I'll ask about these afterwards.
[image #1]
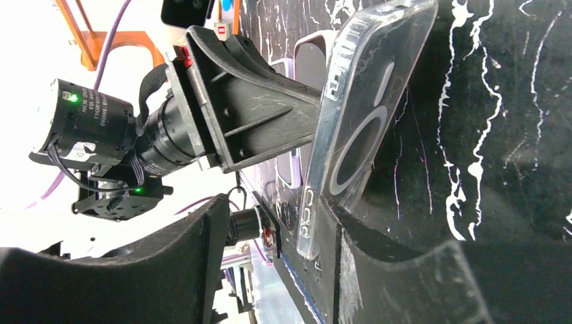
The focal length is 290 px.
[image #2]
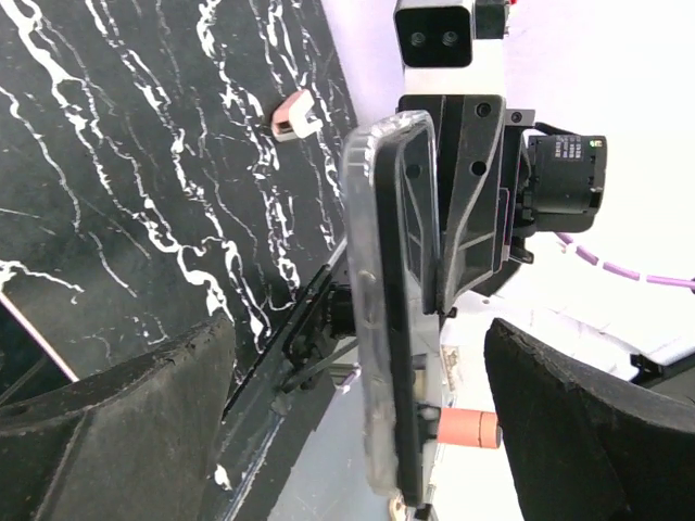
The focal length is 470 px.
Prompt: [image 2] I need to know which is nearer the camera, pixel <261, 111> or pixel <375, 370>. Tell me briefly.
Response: It looks like pixel <375, 370> is nearer.

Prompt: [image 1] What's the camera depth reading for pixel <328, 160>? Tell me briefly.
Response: Roughly 13.0 cm.

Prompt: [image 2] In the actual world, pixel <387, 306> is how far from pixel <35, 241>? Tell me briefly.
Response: approx 22.1 cm

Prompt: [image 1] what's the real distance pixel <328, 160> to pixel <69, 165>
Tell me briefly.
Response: Around 21.6 cm, point to point.

